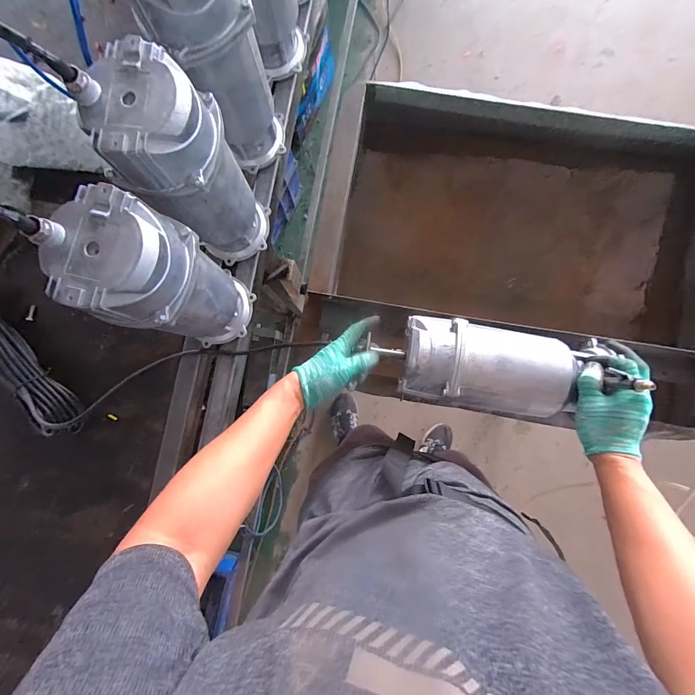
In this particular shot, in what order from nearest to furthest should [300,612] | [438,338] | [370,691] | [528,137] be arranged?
[370,691] < [300,612] < [438,338] < [528,137]

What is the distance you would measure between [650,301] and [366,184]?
672 mm

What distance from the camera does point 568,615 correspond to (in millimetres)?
250

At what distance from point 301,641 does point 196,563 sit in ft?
0.603

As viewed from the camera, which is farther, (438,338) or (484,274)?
(484,274)

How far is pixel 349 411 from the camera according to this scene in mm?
1346

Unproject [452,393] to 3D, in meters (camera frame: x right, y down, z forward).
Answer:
(0.147, 0.065, 0.469)

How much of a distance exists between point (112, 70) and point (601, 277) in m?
0.905

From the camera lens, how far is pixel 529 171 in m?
0.700

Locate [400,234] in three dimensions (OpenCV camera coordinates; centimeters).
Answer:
(13.2, -27.8, 82.5)

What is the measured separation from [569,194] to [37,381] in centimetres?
107.2

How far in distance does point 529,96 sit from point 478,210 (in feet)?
4.262

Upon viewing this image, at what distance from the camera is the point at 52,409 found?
548 mm

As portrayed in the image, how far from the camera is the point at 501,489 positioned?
1306 millimetres

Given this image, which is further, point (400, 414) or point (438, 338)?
point (400, 414)

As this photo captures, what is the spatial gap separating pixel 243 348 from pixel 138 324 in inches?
10.07

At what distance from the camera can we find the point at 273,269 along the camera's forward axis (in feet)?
2.393

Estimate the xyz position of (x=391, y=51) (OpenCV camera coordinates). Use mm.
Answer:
(202, -1363, 1538)

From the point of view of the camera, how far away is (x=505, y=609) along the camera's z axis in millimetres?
238

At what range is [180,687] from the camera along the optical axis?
19.7 cm

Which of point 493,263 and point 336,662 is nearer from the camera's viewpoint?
point 336,662

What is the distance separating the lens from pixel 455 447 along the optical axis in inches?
53.35

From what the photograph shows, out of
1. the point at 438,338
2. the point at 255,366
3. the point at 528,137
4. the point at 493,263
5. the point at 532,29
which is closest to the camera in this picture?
the point at 438,338
